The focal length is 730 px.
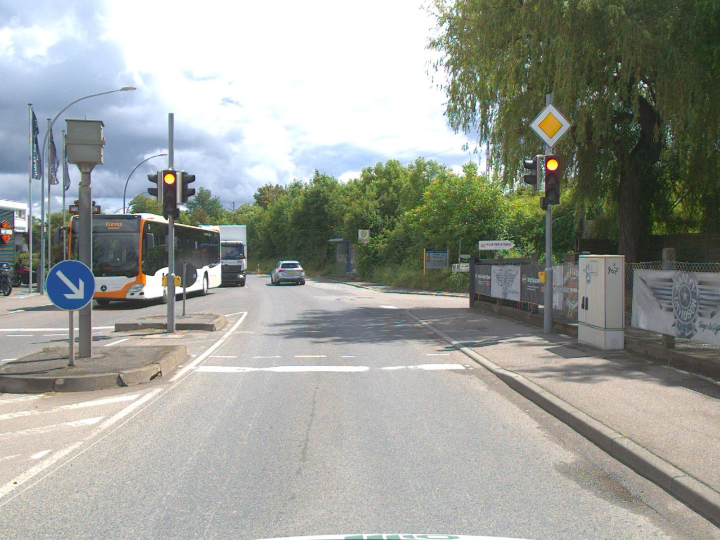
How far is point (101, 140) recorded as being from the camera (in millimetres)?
9722

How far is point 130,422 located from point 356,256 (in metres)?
44.1

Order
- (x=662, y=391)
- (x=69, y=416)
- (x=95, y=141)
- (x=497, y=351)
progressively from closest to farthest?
(x=69, y=416), (x=662, y=391), (x=95, y=141), (x=497, y=351)

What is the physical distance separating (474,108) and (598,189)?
5.41 metres

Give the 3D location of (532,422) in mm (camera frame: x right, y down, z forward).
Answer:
(1619, 1368, 6821)

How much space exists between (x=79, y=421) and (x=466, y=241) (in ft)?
114

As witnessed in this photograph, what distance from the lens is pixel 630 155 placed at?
76.0 feet

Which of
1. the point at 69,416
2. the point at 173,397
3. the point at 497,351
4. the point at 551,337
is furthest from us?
the point at 551,337

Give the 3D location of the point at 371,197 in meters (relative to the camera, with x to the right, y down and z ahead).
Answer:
(0.84, -4.99, 52.63)

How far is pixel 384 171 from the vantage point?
178 ft

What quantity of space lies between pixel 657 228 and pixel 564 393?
818 inches

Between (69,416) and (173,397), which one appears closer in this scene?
(69,416)

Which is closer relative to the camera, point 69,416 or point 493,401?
point 69,416

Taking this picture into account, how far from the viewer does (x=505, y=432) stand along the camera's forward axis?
6.42m

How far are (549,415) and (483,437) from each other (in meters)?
1.20

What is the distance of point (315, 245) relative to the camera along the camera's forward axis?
66.8m

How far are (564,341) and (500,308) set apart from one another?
6.36 m

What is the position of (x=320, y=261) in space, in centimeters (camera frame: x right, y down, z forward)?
(-379, -78, 6917)

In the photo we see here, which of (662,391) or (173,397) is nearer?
(662,391)

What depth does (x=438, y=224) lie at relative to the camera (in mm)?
40792

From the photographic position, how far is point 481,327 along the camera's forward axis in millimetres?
15436

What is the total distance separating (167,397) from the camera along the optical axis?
8139mm

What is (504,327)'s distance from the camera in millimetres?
15201
